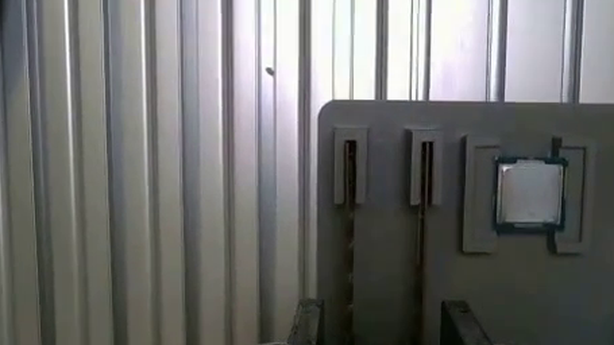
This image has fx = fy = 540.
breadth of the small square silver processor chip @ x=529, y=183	1.3 in.
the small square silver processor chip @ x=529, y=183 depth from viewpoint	10.3 in.
